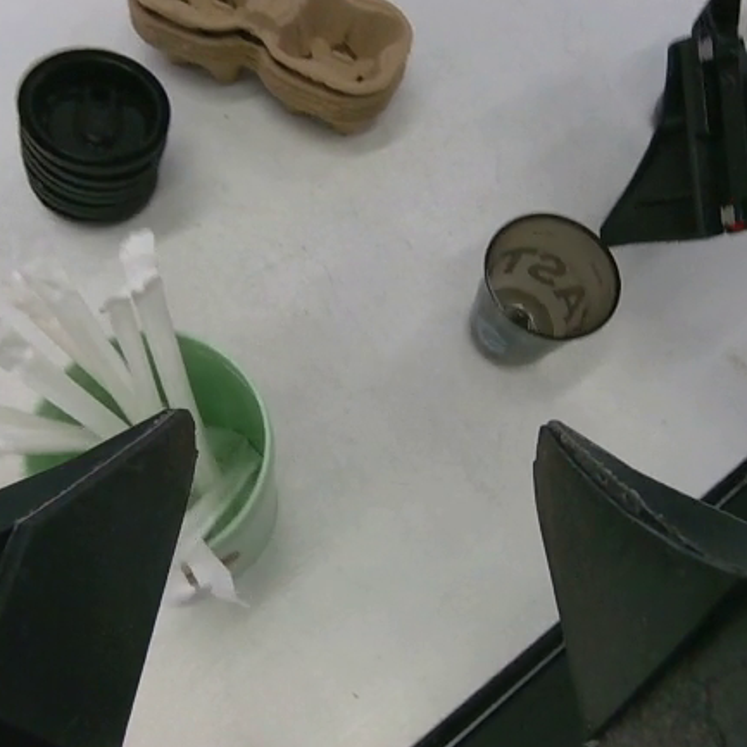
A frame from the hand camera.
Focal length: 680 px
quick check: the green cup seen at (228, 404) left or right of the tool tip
Left.
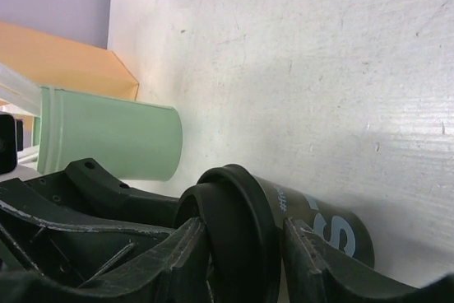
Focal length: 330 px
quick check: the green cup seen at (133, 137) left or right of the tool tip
Left.
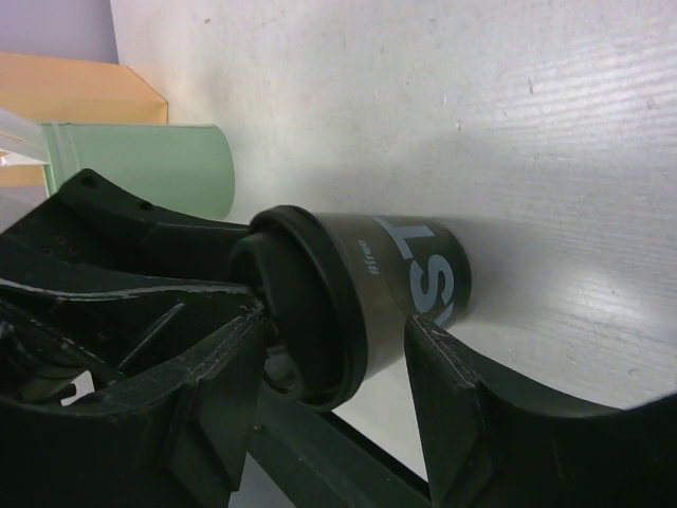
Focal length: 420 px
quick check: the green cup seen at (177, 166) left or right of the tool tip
Left.
